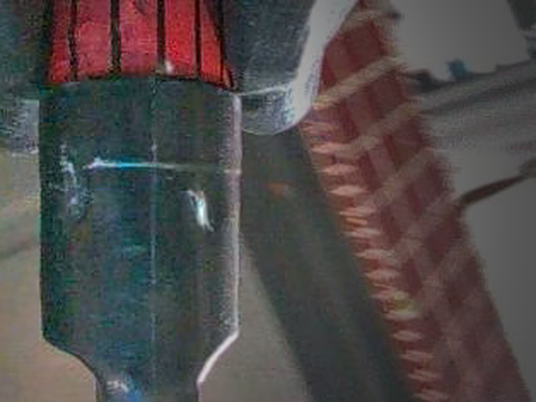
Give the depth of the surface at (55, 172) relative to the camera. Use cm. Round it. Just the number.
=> 7
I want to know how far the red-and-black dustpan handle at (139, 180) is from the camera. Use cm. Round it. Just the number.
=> 7
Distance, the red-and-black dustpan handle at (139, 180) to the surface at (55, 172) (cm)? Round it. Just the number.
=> 1
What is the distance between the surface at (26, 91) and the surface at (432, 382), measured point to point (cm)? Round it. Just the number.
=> 75
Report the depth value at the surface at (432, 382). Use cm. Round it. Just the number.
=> 77
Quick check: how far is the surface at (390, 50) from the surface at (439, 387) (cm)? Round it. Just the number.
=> 37
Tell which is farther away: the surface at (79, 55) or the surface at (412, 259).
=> surface at (412, 259)
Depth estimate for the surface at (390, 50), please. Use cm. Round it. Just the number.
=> 78
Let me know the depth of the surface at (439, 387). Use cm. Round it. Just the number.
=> 77
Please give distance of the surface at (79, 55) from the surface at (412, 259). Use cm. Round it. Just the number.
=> 72
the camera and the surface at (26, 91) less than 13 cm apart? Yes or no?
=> Yes
